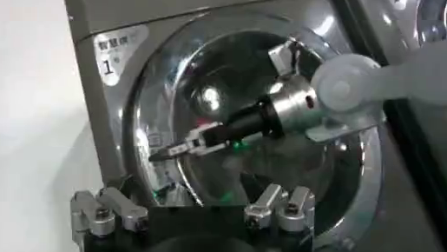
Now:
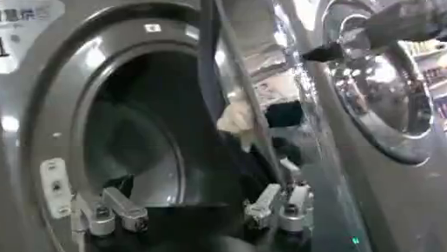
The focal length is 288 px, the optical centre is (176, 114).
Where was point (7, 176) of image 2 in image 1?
[115, 156]
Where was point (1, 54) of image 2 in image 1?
[108, 72]
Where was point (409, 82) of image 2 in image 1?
out of view
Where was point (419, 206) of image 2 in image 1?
out of view
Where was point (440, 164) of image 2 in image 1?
out of view
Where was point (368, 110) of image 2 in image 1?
out of view
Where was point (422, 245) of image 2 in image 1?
out of view
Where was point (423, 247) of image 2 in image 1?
out of view
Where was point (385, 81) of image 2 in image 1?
out of view
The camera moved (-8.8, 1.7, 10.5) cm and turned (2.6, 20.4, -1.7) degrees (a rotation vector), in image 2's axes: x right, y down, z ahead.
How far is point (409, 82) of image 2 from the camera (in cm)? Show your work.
Same point in image 1: out of view, so can't triangulate
Depth ≈ 97.7 cm
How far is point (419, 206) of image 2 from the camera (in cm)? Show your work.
Same point in image 1: out of view, so can't triangulate
Depth ≈ 77.6 cm
